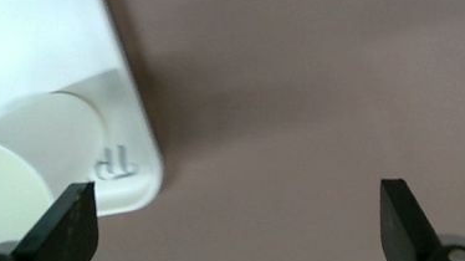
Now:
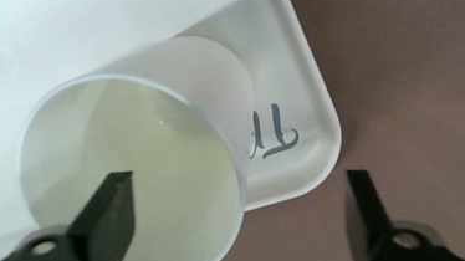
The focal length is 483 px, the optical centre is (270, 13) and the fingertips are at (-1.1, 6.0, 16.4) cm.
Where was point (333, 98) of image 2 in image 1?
[161, 147]
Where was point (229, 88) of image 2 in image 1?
[77, 139]
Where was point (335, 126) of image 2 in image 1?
[156, 167]
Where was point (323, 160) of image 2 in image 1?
[146, 189]
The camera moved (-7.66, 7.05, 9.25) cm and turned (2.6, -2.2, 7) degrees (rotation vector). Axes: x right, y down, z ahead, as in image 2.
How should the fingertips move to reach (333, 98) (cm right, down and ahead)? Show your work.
Match in image 1: (161, 147)
Lens distortion: small
Corrected for the turn = (161, 147) rotated by (-2.6, 2.2, -7) degrees = (197, 181)
Parallax in x = 197 - 333 = -136 px
Pixels from centre = 197 - 270 = -73 px
Depth = (focal length × move right - pixels from centre × move ahead) / parallax = (483 × (-7.66) - (-73) × 9.25) / (-136) = (-3699.78 - (-675.25)) / (-136) = -3024.53 / (-136) = 22.2 cm
Right of the camera = (x - centre x) × depth / focal length = (333 - 270) × 22.2 / 483 = 2.9 cm
Down from the camera = (y - centre y) × depth / focal length = (98 - 13) × 22.2 / 483 = 3.9 cm
Offset = (right, down, depth) - fingertips = (2.9, 3.9, 22.2) - (-1.1, 6.0, 16.4) = (4.0, -2.1, 5.8) cm
Between the fingers? no
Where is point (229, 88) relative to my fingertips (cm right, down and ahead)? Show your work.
Match in image 1: (77, 139)
Lens distortion: small
Corrected for the turn = (77, 139) rotated by (-2.6, 2.2, -7) degrees = (114, 182)
Parallax in x = 114 - 229 = -115 px
Pixels from centre = 114 - 270 = -156 px
Depth = (focal length × move right - pixels from centre × move ahead) / parallax = (483 × (-7.66) - (-156) × 9.25) / (-115) = (-3699.78 - (-1443)) / (-115) = -2256.78 / (-115) = 19.6 cm
Right of the camera = (x - centre x) × depth / focal length = (229 - 270) × 19.6 / 483 = -1.7 cm
Down from the camera = (y - centre y) × depth / focal length = (88 - 13) × 19.6 / 483 = 3.0 cm
Offset = (right, down, depth) - fingertips = (-1.7, 3.0, 19.6) - (-1.1, 6.0, 16.4) = (-0.6, -3.0, 3.2) cm
Between the fingers? no
